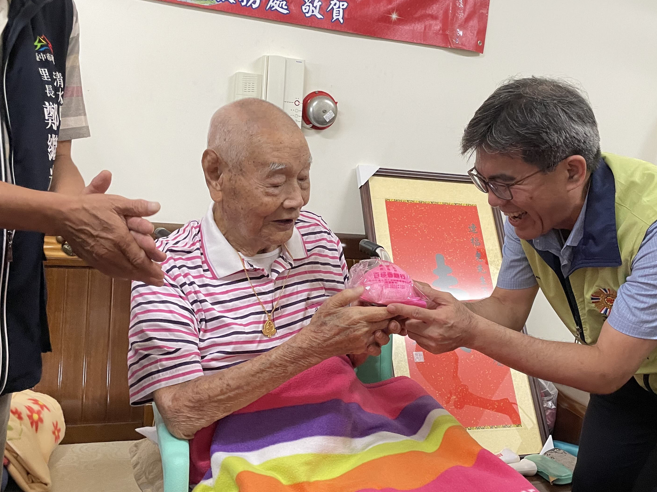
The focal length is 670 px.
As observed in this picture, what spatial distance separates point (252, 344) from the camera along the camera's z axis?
1.55 meters

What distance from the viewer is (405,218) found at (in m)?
2.78

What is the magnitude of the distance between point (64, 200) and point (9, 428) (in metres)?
1.10

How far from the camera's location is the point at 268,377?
4.52ft

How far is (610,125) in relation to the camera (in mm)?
3241

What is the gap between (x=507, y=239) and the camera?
1.86 meters

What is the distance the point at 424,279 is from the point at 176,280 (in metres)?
1.39

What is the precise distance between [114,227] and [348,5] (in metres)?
1.89

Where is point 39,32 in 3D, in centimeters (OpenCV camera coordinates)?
(-58, -43, 140)

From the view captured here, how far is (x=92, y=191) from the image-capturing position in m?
1.29

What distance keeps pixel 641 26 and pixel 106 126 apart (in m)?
2.51

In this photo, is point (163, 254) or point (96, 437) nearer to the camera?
point (163, 254)

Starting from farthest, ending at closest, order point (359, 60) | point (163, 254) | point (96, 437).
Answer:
point (359, 60) > point (96, 437) > point (163, 254)

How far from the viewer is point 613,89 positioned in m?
3.21

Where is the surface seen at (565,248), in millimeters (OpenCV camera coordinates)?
(545, 5, 1527)

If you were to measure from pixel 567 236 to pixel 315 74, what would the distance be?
1501 mm

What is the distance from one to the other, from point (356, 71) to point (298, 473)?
74.7 inches

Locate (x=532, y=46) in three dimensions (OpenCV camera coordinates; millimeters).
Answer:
(938, -914, 3056)

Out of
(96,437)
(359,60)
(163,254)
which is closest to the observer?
(163,254)

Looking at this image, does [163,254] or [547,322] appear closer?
[163,254]

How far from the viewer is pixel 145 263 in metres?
1.26

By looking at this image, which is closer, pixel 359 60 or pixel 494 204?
pixel 494 204

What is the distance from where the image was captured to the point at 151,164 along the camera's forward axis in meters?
2.61
